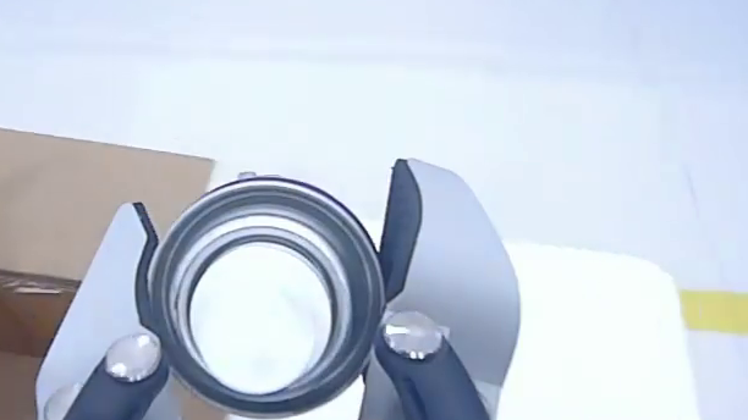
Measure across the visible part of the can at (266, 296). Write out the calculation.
True span ≈ 4.2 cm
Endpoints: (184, 214), (352, 381)
Span in pixels = √((352 - 184)² + (381 - 214)²) = 237 px
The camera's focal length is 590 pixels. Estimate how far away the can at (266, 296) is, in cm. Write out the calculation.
Distance = focal length × true span / span in pixels = 590 × 4.2 / 237 = 10.5 cm
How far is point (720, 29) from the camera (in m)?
1.723
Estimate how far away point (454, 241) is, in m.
0.101
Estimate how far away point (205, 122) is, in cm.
152.3
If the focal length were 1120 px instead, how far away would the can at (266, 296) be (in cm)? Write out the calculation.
Distance = focal length × true span / span in pixels = 1120 × 4.2 / 237 = 19.8 cm
